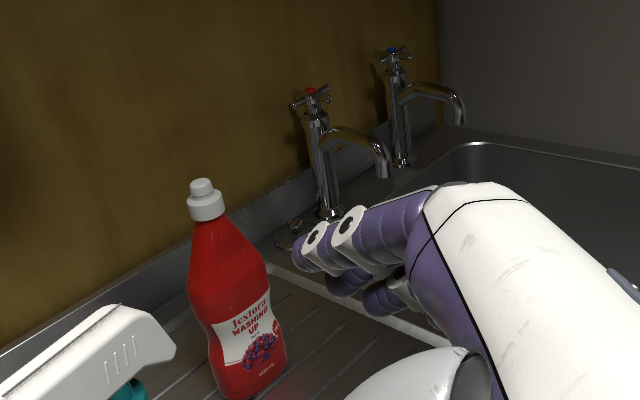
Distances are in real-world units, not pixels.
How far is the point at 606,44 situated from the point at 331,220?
18.97 inches

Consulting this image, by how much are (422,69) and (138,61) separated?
1.825 ft

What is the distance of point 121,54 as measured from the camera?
641 millimetres

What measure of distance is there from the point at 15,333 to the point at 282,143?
1.338 feet

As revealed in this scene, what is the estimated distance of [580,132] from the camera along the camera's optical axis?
3.193ft

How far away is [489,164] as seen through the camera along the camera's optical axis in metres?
1.009

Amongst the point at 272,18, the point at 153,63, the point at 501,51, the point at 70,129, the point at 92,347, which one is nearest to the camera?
the point at 92,347

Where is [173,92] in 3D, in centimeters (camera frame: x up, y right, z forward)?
(12.5, -17.0, 69.8)

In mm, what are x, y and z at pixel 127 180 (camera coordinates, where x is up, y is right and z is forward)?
(22, -218, 680)

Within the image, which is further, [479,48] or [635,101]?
[479,48]

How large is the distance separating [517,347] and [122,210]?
64.6 centimetres

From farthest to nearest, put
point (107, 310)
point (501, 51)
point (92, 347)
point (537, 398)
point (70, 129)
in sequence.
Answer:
point (501, 51), point (70, 129), point (107, 310), point (92, 347), point (537, 398)

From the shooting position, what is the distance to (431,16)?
1.041 meters

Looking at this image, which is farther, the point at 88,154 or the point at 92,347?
the point at 88,154

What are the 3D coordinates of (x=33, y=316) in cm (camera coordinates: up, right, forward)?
(-12.3, -30.3, 63.4)

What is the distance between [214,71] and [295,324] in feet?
1.047

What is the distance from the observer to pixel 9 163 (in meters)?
0.582

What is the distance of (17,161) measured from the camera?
58.7 cm

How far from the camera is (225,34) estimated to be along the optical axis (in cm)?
73.3

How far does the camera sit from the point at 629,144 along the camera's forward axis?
928mm

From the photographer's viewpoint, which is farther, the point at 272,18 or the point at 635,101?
the point at 635,101

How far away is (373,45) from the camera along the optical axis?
94.4cm

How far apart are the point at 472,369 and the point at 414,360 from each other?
0.010m
